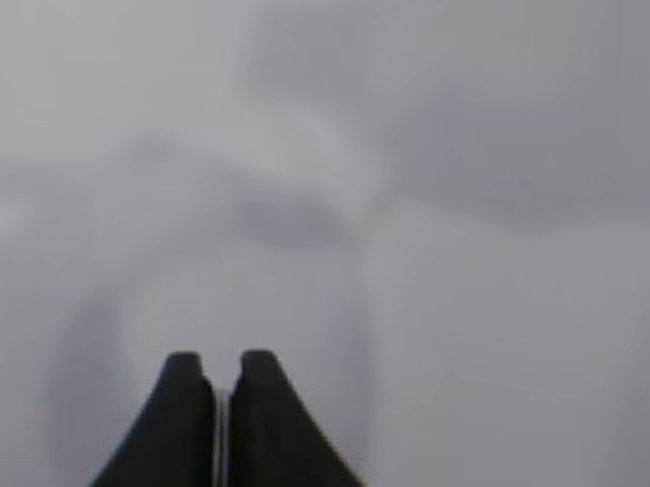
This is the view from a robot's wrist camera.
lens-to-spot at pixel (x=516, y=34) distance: 11 in
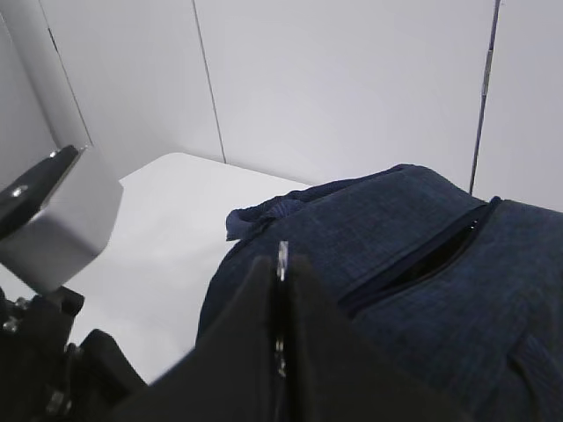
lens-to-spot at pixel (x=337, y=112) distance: 23 in
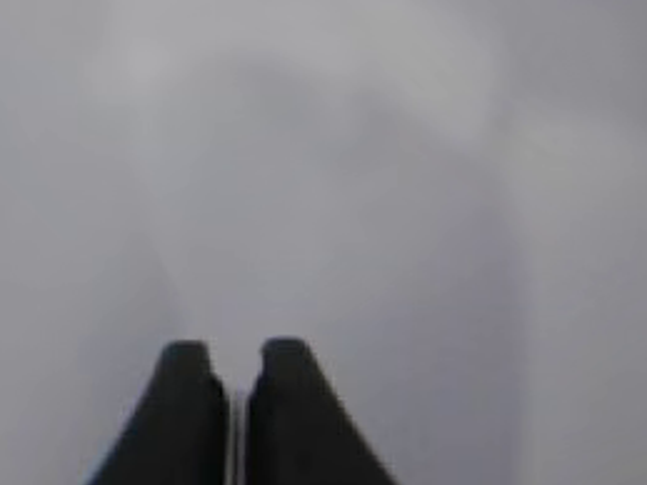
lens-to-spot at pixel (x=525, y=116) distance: 11 in
